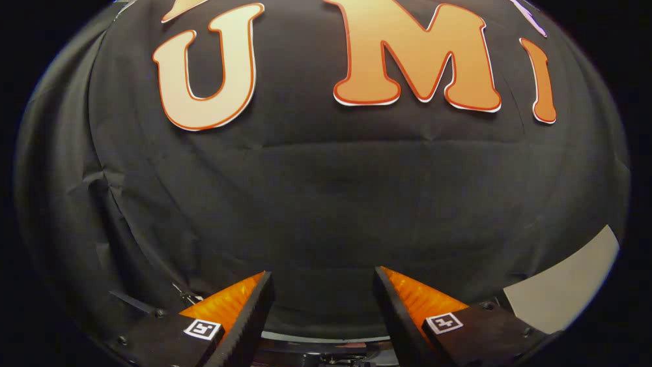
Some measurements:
**Question:** Next: pixel (x=191, y=294) or pixel (x=307, y=53), which is closer to the camera?
**Answer:** Pixel (x=307, y=53)

**Question:** farther from camera: pixel (x=187, y=261) than pixel (x=257, y=93)?
**Answer:** Yep

**Question:** camera to pixel (x=350, y=264) distance pls
A rough figure will do.
**Answer:** 53 centimetres

